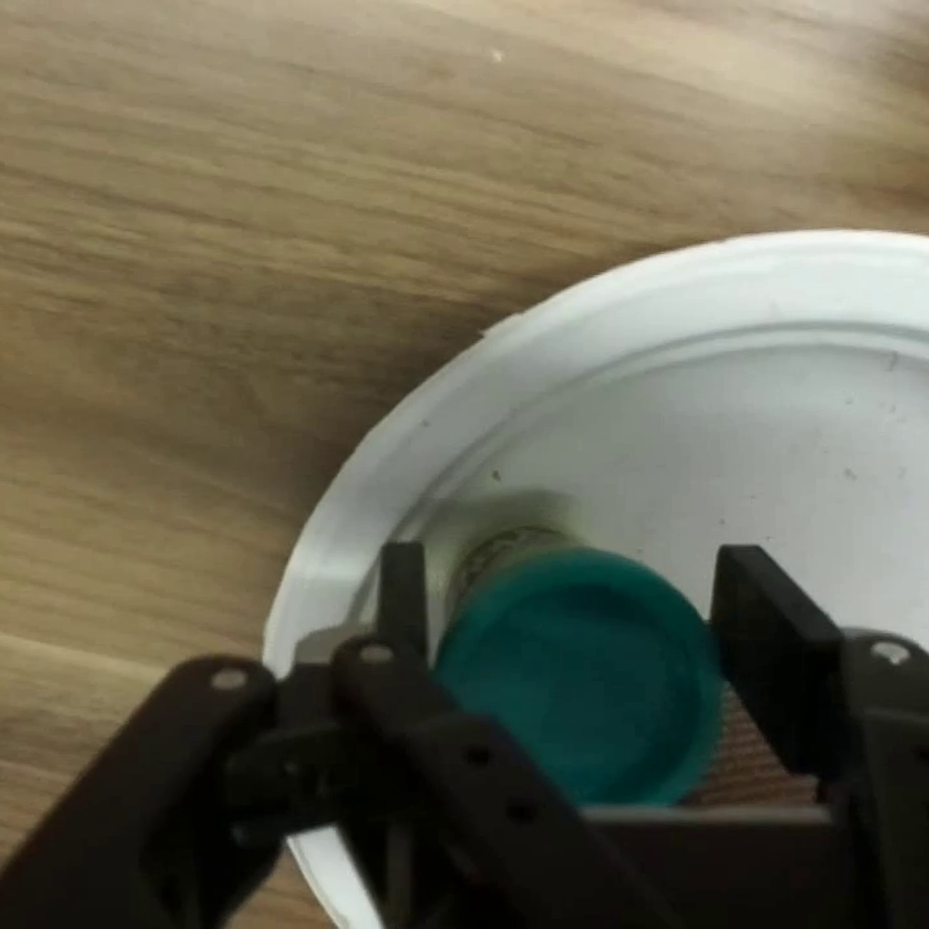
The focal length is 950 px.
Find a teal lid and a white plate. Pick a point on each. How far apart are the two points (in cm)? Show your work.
Teal lid: pixel (578, 656), depth ≈ 16.7 cm
White plate: pixel (870, 401), depth ≈ 19.6 cm
Offset across the image ≈ 8.1 cm
Depth offset = 19.6 − 16.7 = 2.9 cm
Total distance = √(offset across the image² + depth offset²) = √(8.1² + 2.9²) = 8.6 cm
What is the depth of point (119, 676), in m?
0.226
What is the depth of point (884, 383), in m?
0.193
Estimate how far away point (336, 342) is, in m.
0.196
